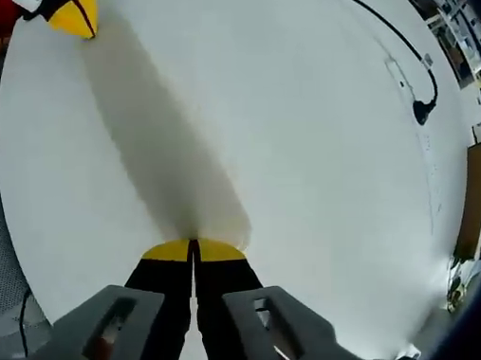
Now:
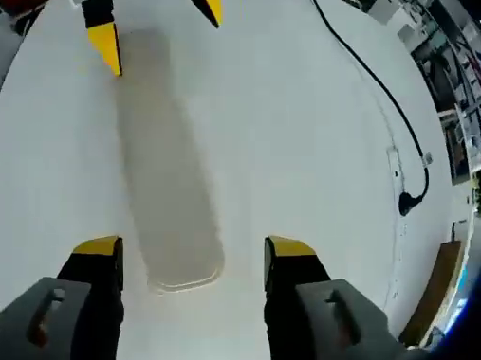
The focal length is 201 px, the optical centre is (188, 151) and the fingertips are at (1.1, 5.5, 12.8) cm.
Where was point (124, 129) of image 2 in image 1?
[105, 108]
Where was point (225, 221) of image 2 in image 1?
[237, 181]
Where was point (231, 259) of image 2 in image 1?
[256, 220]
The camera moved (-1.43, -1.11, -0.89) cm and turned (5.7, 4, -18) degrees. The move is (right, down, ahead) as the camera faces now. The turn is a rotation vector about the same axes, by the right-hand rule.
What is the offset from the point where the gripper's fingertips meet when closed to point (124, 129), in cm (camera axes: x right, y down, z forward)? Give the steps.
In image 1: (105, 108)
Lens distortion: too large to triangulate
Depth ≈ 18.1 cm
Right of the camera ≈ -6.0 cm
Down from the camera ≈ -2.0 cm
Offset = (right, down, depth) - fingertips = (-6.0, -2.0, 18.1) - (1.1, 5.5, 12.8) = (-7.1, -7.5, 5.3) cm
If I closed now, would that point be between the fingertips? no
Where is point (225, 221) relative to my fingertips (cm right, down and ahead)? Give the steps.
In image 1: (237, 181)
Lens distortion: too large to triangulate
Depth ≈ 16.2 cm
Right of the camera ≈ 3.1 cm
Down from the camera ≈ 6.0 cm
Offset = (right, down, depth) - fingertips = (3.1, 6.0, 16.2) - (1.1, 5.5, 12.8) = (2.0, 0.5, 3.4) cm
If I closed now, would that point be between the fingertips? no
